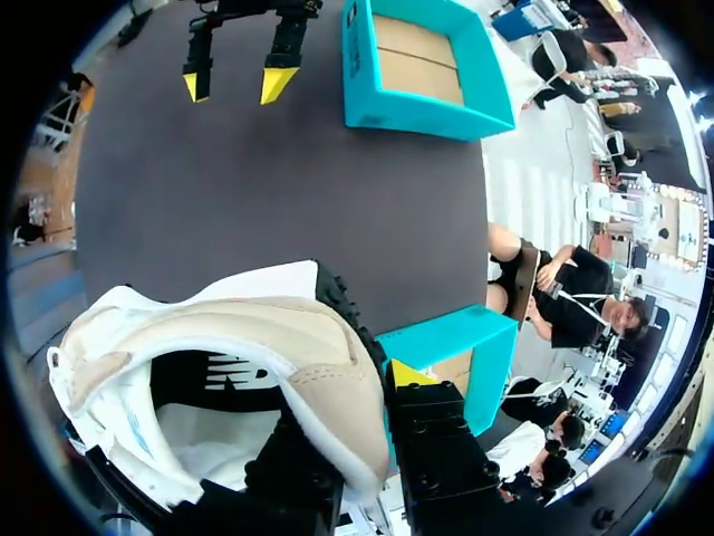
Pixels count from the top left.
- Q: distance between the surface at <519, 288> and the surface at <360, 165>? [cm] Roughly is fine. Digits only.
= 77
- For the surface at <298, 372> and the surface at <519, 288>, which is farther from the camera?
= surface at <519, 288>
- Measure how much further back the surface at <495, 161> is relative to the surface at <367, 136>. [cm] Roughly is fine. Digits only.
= 108
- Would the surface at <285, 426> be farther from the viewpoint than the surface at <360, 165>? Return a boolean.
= false
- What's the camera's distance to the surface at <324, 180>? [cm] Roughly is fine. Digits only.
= 37
